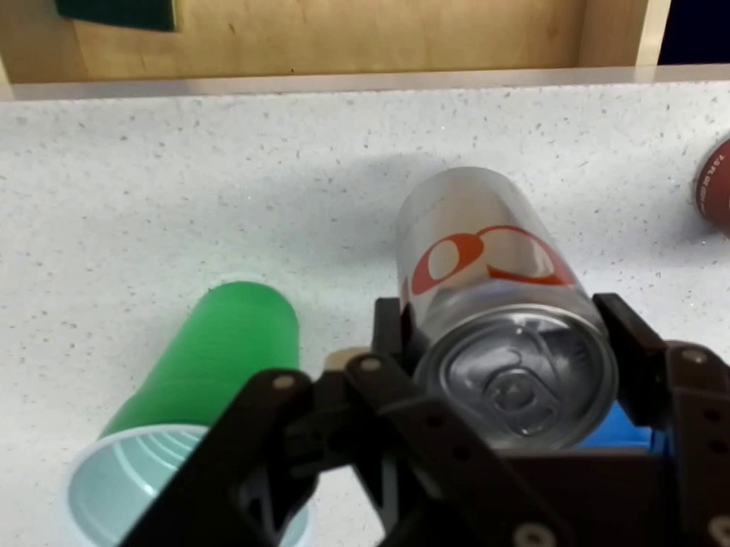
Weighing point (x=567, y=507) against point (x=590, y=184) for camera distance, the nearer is point (x=567, y=507).
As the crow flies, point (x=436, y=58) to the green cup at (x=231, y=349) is ten inches.
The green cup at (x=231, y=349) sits ten inches from the camera.
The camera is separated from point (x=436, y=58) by fifteen inches.
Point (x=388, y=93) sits ten inches from the camera.
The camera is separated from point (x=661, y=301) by twelve inches.
